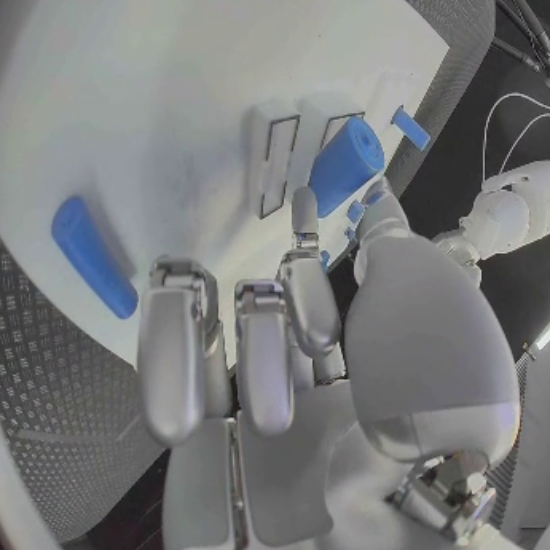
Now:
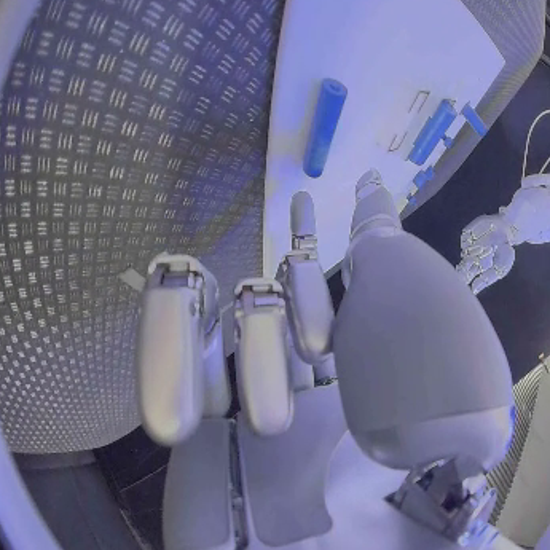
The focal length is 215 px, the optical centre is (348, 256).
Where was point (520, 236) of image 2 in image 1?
[487, 251]
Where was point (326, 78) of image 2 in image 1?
[74, 197]
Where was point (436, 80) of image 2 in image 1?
[324, 89]
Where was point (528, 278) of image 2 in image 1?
[501, 272]
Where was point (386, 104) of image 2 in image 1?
[228, 159]
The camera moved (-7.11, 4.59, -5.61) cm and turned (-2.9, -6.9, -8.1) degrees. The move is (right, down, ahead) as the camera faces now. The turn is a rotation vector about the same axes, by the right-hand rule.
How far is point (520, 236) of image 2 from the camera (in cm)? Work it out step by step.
Match in image 1: (487, 251)
Lens distortion: too large to triangulate
Depth: about 35.8 cm
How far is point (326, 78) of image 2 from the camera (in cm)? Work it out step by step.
Match in image 1: (74, 197)
Lens distortion: too large to triangulate
Depth: about 10.0 cm
